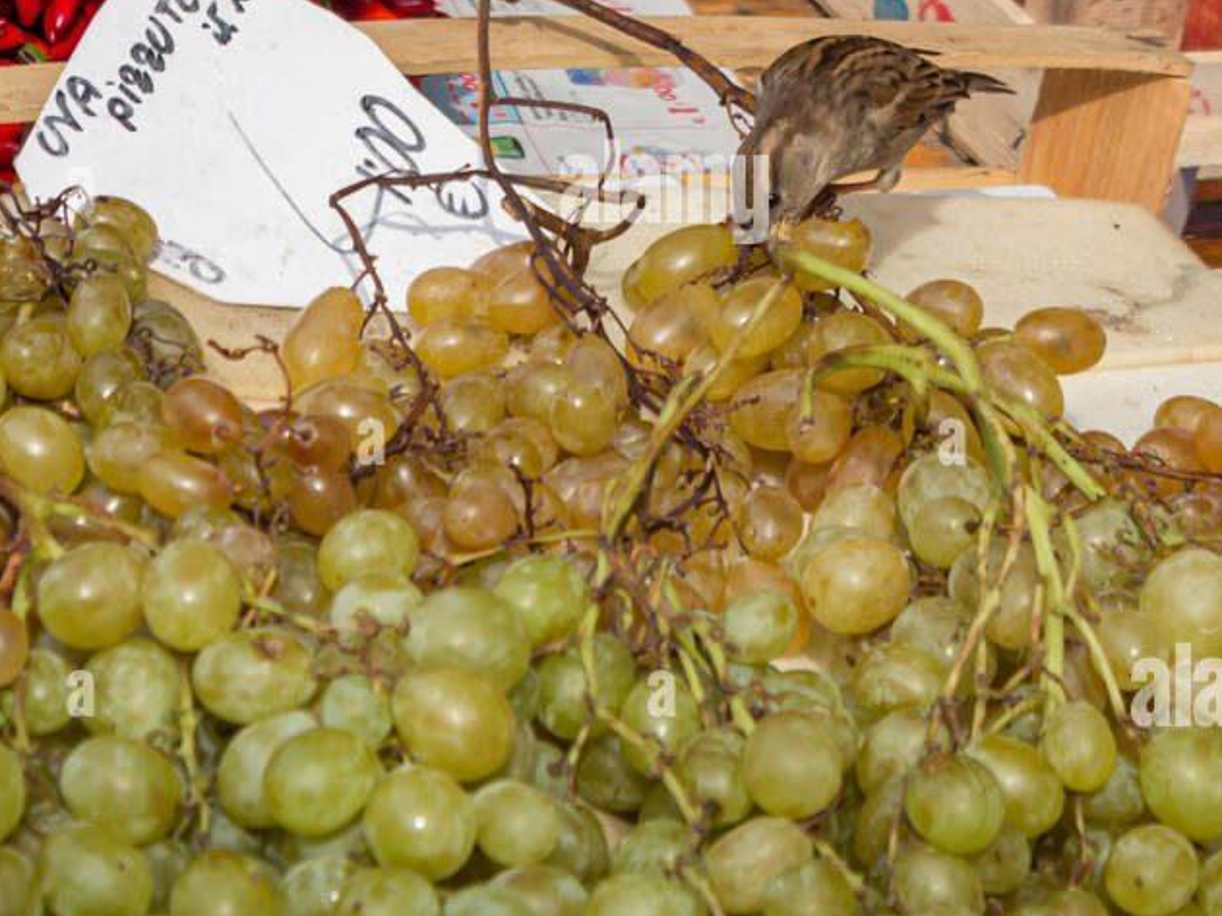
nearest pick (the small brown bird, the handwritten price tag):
The small brown bird
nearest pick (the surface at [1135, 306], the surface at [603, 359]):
The surface at [603, 359]
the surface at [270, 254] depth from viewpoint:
836 mm
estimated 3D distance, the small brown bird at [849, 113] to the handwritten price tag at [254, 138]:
222 mm
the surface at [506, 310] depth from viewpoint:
747 mm
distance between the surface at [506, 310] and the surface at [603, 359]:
53 mm
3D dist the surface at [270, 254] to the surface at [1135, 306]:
294 mm
